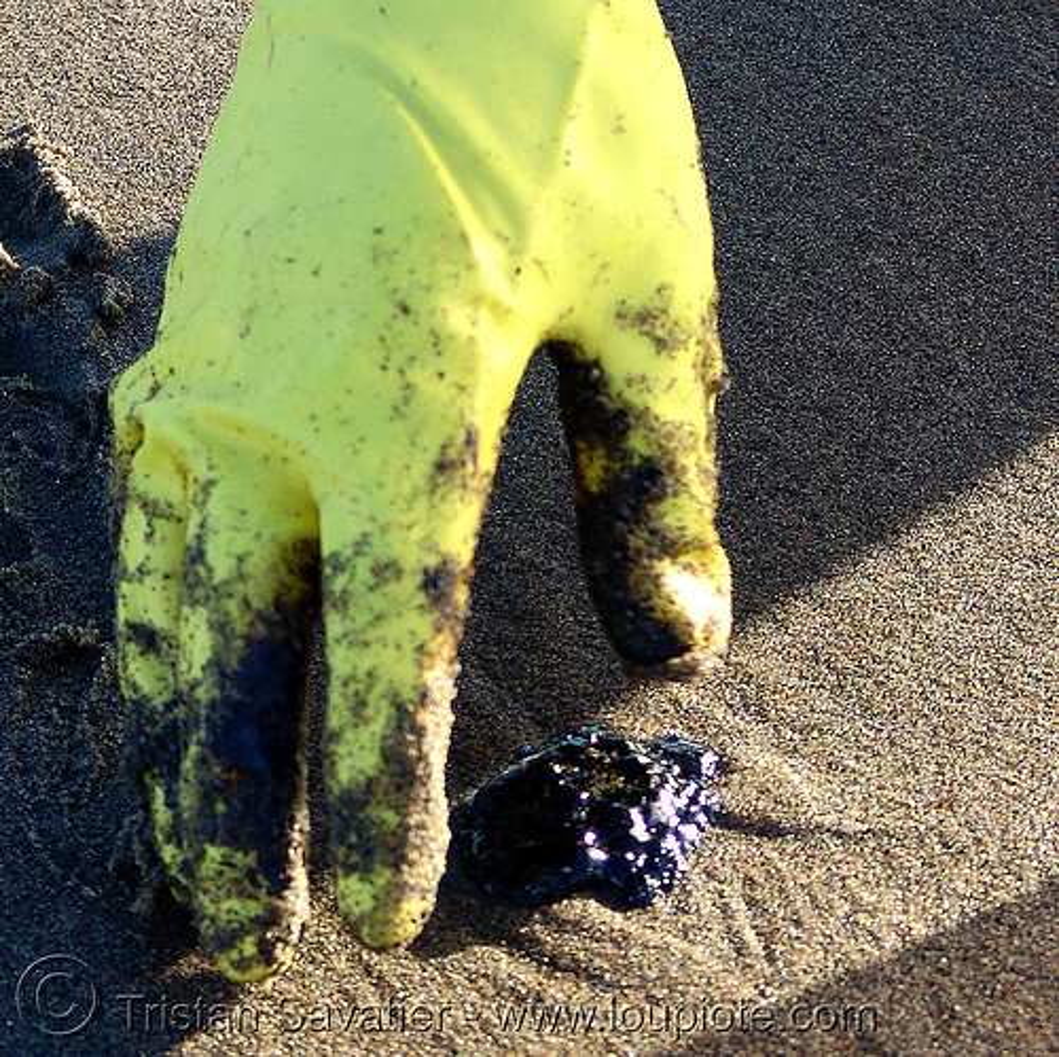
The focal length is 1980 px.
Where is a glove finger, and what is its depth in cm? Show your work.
Pixel: (399, 681)
Edges: (373, 943), (416, 460)
Apparent span = √((416 - 373)² + (943 - 460)²) = 485 px
Physical span ≈ 7.5 cm
Depth = focal length · physical span / apparent span = 1980 · 7.5 / 485 = 30.6 cm
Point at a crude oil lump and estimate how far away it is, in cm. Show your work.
Pixel: (589, 818)
Edges: (460, 850), (714, 793)
Apparent span = √((714 - 460)² + (850 - 793)²) = 260 px
Physical span ≈ 4.6 cm
Depth = focal length · physical span / apparent span = 1980 · 4.6 / 260 = 35.0 cm
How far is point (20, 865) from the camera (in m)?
0.344
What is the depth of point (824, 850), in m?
0.355
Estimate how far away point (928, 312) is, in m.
0.451
